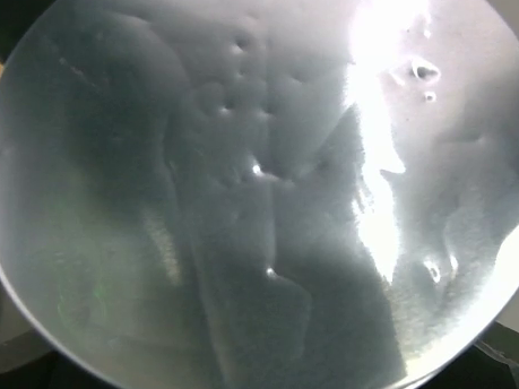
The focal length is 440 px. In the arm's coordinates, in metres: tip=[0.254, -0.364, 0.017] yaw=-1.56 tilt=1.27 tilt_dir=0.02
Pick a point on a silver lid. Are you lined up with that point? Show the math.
Silver lid: at (266, 181)
Where the gripper would land if lowered straight down: (274, 284)
Error right in the image ≈ 0.005 m
Error up in the image ≈ -0.009 m (measured parallel to the ground, though from here the point appears above the landing spot)
Image right, in the arm's axes = (cos(yaw), sin(yaw)) = (cos(-1.56), sin(-1.56)) = (0.011, -1.000)
Image up, in the arm's axes = (-sin(yaw), cos(yaw)) = (1.000, 0.011)
Move = error right × image right + error up × image up = 0.005 × (0.011, -1.000) + (-0.009) × (1.000, 0.011) = (-0.009, -0.005) m
Target = tip + move = (0.254, -0.364) + (-0.009, -0.005) = (0.245, -0.369) m
Length of the move = √((-0.009)² + (-0.005)²) = 0.010 m
Lined up (within 0.02 m)? 0.010 < 0.02, so yes
